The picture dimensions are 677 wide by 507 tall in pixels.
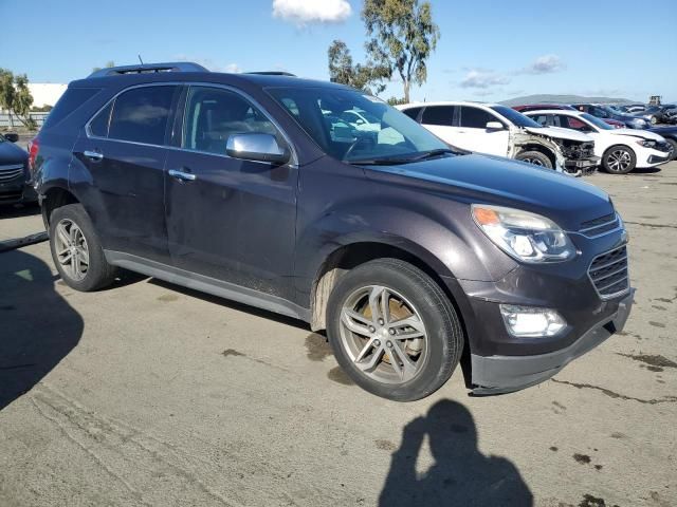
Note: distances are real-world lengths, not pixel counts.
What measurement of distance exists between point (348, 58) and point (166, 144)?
42.9 m

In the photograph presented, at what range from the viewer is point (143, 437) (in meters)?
2.71

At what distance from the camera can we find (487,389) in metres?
2.80

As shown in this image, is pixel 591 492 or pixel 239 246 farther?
pixel 239 246

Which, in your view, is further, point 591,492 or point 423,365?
point 423,365

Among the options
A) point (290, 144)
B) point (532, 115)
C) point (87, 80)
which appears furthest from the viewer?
point (532, 115)

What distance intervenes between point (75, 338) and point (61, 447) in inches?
56.6

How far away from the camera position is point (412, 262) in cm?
297

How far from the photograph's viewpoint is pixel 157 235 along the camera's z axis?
3979 millimetres

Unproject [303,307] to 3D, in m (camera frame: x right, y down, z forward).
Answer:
(-0.22, 0.34, 3.36)

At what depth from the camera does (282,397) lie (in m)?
3.10

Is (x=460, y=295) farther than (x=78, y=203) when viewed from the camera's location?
No

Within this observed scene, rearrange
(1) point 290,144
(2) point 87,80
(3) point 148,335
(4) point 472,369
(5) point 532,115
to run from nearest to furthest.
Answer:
(4) point 472,369 < (1) point 290,144 < (3) point 148,335 < (2) point 87,80 < (5) point 532,115

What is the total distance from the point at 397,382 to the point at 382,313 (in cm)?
40

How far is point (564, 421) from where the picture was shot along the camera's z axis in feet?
9.28

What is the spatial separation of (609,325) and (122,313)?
360 cm

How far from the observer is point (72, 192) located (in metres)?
4.50

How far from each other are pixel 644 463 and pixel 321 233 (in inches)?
78.2

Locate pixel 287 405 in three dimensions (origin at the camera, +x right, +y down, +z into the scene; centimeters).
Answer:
(-29, 86, 303)

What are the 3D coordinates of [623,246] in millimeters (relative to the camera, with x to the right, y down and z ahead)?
(1680, -41, 3143)

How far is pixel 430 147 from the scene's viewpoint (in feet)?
13.2

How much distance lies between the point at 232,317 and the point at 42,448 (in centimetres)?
183

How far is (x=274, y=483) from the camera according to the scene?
2.38m
